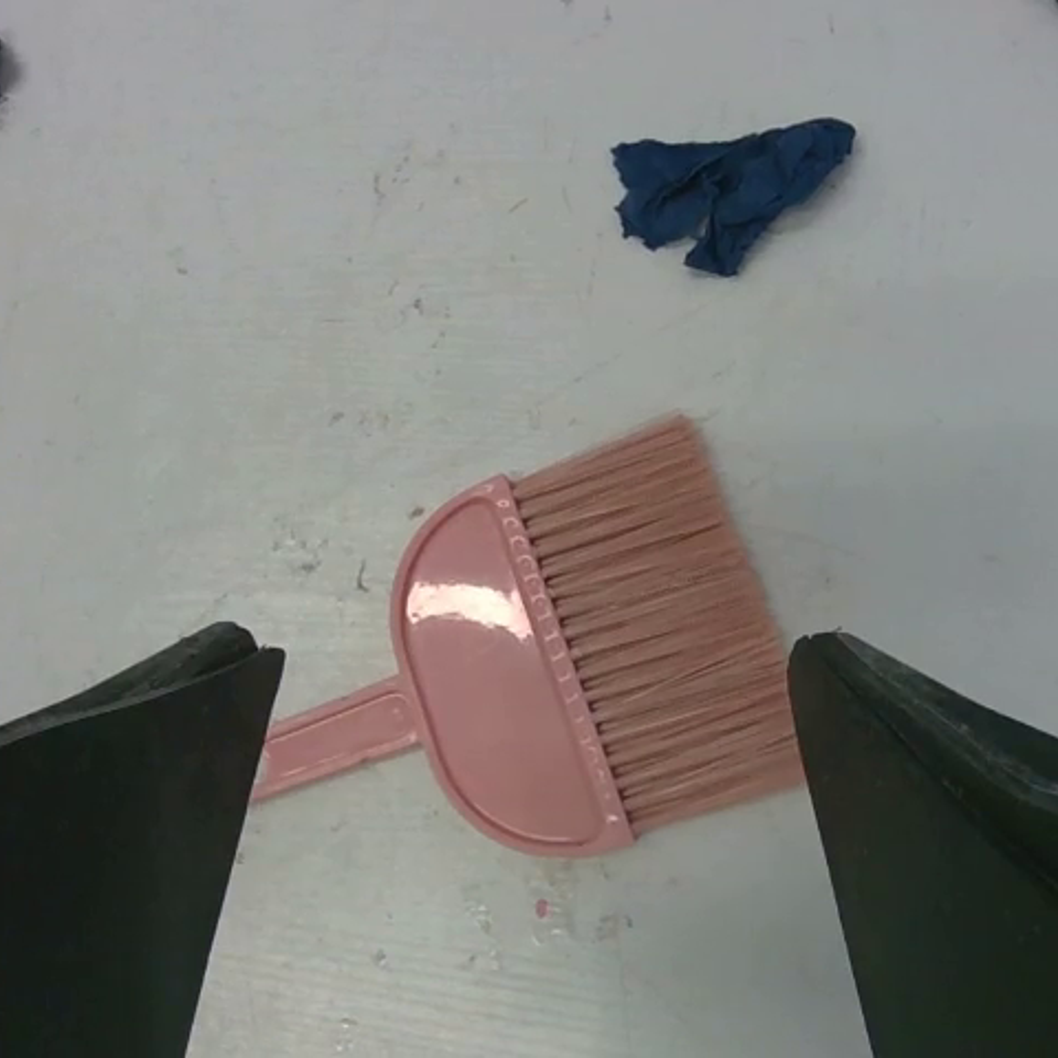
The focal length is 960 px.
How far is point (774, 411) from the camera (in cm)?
30.9
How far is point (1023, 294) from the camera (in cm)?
30.5
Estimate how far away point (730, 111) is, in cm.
33.3
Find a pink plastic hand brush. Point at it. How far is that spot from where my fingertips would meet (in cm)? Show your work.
Where the fingertips would meet: at (526, 645), depth ≈ 14.9 cm
Pink plastic hand brush: at (578, 662), depth ≈ 29.8 cm
Ahead = object depth - fingertip depth = 29.8 - 14.9 = 14.9 cm
Right of the fingertips ≈ 1.3 cm
Down from the fingertips ≈ 2.4 cm
Distance = √(ahead² + right² + down²) = √(14.9² + 1.3² + 2.4²) = 15.1 cm
